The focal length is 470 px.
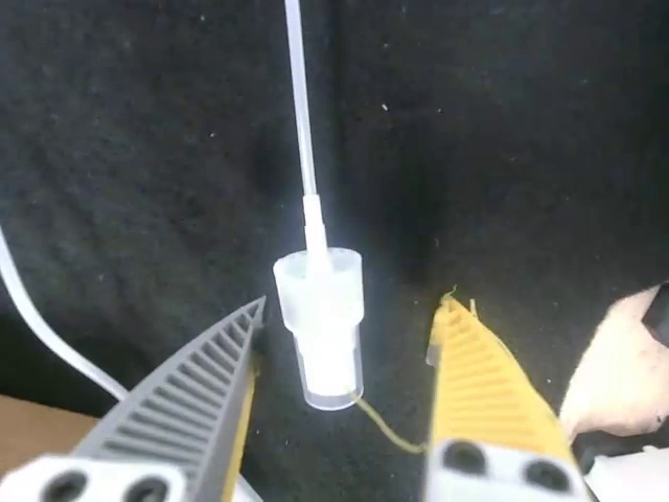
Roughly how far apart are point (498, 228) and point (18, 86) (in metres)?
0.144

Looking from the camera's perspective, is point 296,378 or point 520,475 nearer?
point 520,475

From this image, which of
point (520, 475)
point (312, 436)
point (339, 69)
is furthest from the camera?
point (312, 436)

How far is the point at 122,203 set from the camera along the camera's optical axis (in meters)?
0.142

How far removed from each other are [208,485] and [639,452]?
0.453 feet

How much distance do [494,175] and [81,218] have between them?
12.3 cm

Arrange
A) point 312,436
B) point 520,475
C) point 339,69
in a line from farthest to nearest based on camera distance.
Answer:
point 312,436, point 339,69, point 520,475

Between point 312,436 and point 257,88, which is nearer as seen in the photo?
point 257,88

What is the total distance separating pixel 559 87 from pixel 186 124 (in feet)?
0.345

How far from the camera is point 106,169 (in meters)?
0.139

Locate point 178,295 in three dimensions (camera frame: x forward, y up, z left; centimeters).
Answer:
(15.1, -1.6, 4.5)

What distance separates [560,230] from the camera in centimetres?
14.1

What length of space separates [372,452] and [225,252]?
0.082 metres

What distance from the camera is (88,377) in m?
0.153

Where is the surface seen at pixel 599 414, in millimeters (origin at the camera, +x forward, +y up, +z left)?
(152, -54, -88)

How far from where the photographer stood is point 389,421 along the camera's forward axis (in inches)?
6.14

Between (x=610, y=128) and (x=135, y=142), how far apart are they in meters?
0.135

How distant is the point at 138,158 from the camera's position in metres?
0.138

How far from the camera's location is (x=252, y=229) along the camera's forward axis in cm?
14.4

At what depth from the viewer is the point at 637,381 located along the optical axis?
150mm

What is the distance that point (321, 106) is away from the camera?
13.4 cm

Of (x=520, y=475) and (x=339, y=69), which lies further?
(x=339, y=69)

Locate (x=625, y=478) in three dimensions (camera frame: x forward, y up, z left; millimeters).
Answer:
(145, -71, -93)
